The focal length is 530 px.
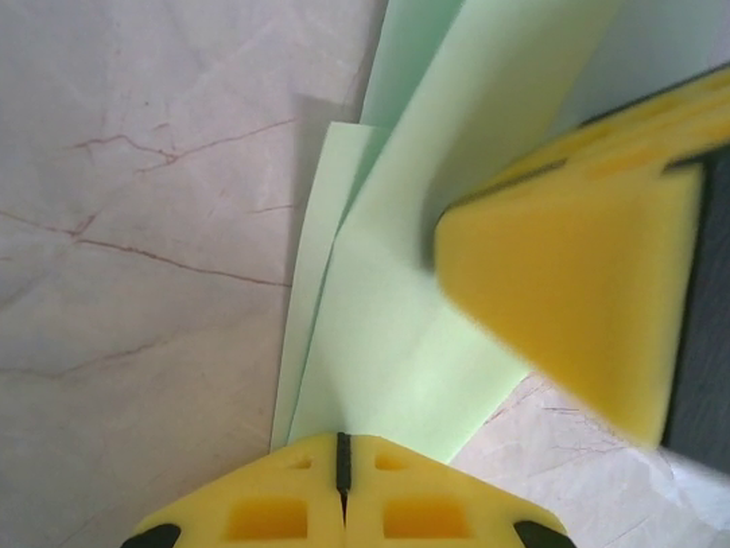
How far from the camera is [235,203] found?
0.070 meters

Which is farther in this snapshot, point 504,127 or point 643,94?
point 643,94

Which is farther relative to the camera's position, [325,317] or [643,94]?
[643,94]

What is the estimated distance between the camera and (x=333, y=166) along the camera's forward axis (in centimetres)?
7.7

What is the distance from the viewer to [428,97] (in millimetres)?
82

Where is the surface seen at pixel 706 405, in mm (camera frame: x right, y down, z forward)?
(39, 15, 63)

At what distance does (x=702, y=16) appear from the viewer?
0.401 feet

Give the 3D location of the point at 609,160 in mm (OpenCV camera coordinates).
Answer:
(33, -15, 72)

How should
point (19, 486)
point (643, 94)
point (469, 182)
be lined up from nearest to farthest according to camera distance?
point (19, 486), point (469, 182), point (643, 94)

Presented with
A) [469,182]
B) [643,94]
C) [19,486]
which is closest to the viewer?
[19,486]

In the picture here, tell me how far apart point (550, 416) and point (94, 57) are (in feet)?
0.415

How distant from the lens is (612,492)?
0.176 meters

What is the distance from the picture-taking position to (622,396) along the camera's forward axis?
6.5 cm

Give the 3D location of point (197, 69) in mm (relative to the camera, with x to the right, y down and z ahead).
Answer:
(-20, -24, 62)

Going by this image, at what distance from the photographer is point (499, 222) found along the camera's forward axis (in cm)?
7.5

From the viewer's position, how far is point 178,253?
0.067 metres

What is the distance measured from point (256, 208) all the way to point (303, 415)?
36 mm

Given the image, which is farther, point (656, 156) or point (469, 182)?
point (469, 182)

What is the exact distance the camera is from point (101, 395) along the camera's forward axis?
67mm

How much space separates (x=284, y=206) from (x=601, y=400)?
0.159ft

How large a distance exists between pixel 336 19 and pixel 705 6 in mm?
100

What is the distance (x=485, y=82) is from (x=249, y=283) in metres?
0.051

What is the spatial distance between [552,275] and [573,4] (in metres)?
0.057
